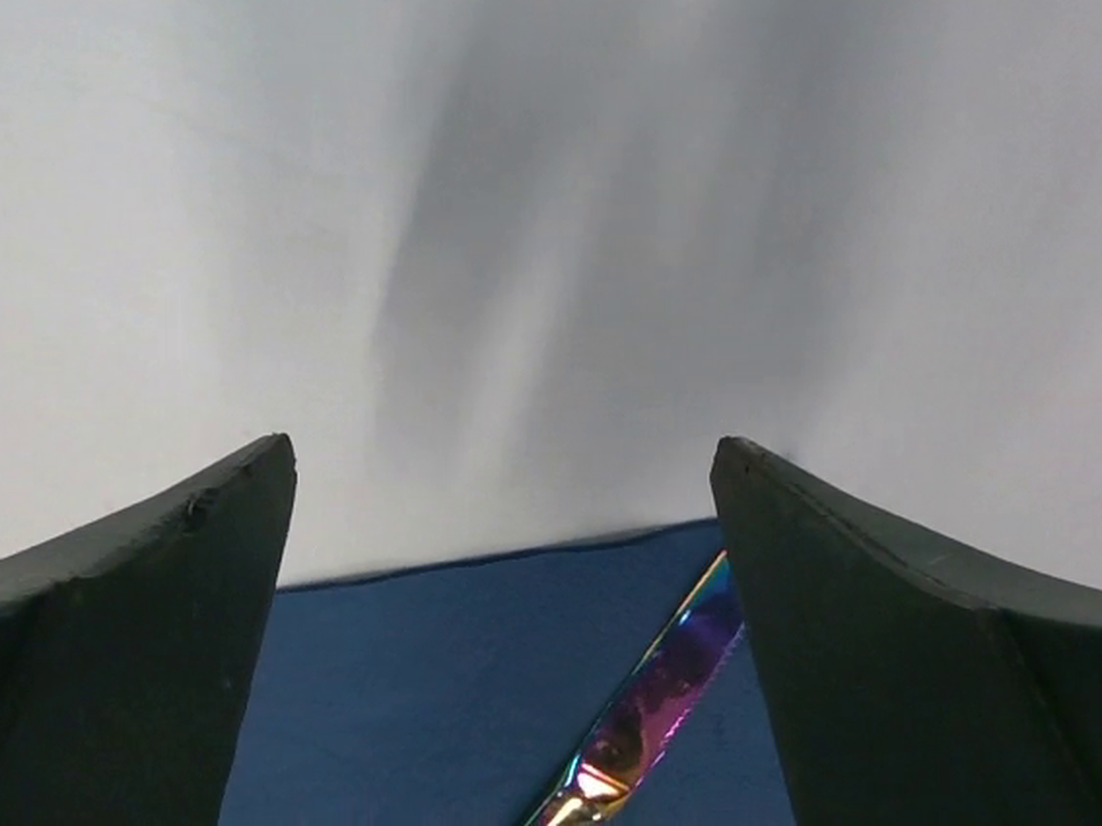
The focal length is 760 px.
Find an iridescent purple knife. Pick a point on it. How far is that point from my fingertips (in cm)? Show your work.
Where the fingertips would meet: pixel (502, 450), depth: about 14.9 cm
Iridescent purple knife: pixel (630, 733), depth: about 20.6 cm
Ahead = object depth - fingertip depth = 20.6 - 14.9 = 5.7 cm
Right of the fingertips: about 3.5 cm
Down from the fingertips: about 8.4 cm
Distance = sqrt(ahead^2 + right^2 + down^2) = sqrt(5.7^2 + 3.5^2 + 8.4^2) = 10.7 cm
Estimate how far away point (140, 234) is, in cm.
18.4
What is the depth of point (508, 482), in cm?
18.8
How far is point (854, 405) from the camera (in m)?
0.166
